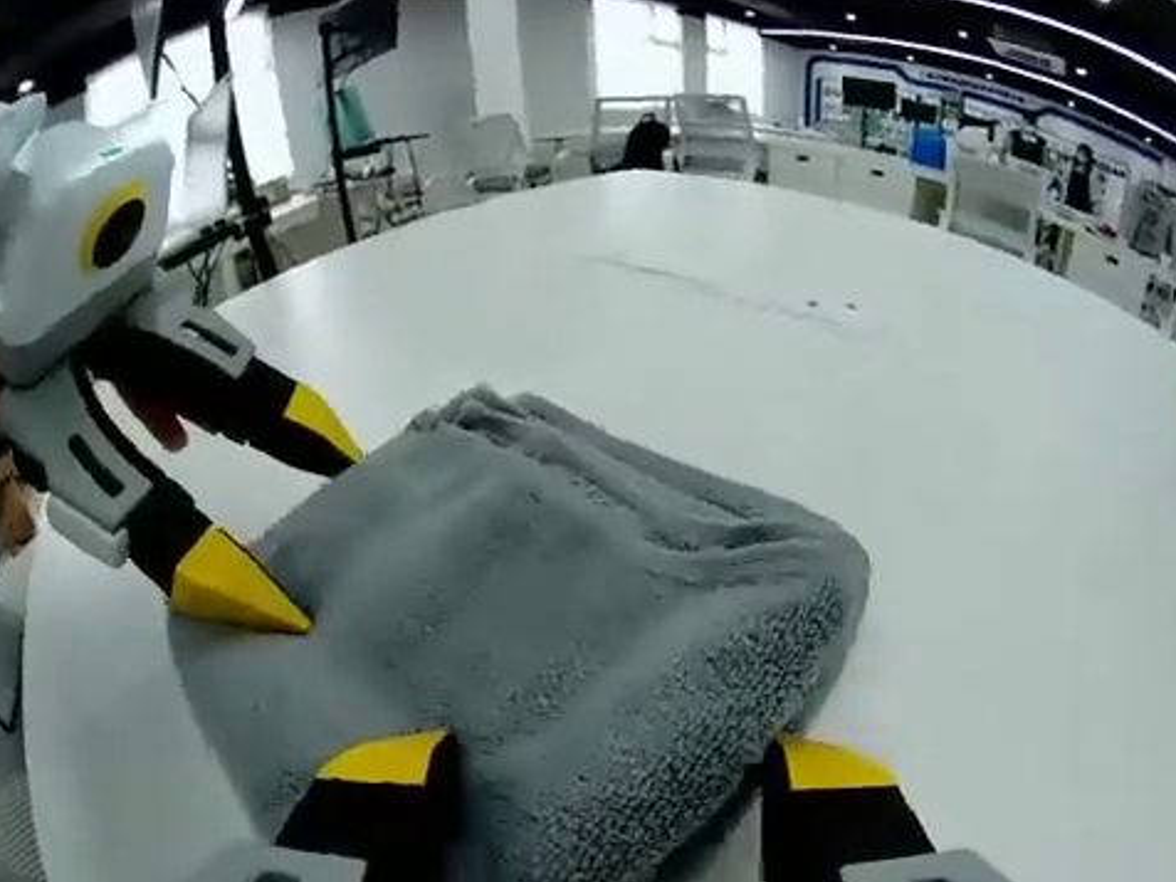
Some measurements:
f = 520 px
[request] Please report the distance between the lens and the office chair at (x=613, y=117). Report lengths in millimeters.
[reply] Relative to the camera, the office chair at (x=613, y=117) sits at a depth of 2427 mm.
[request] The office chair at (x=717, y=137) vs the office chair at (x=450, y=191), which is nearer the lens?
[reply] Of the office chair at (x=450, y=191) and the office chair at (x=717, y=137), the one nearer the lens is the office chair at (x=717, y=137).
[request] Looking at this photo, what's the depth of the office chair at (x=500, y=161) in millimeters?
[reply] In this image, the depth of the office chair at (x=500, y=161) is roughly 2831 mm.
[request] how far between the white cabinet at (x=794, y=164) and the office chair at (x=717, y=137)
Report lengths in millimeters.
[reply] distance from the white cabinet at (x=794, y=164) to the office chair at (x=717, y=137) is roughly 450 mm
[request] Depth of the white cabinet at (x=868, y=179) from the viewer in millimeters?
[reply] The camera sees the white cabinet at (x=868, y=179) at a depth of 1847 mm.
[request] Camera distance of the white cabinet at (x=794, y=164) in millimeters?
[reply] The photo places the white cabinet at (x=794, y=164) at a depth of 2070 mm.
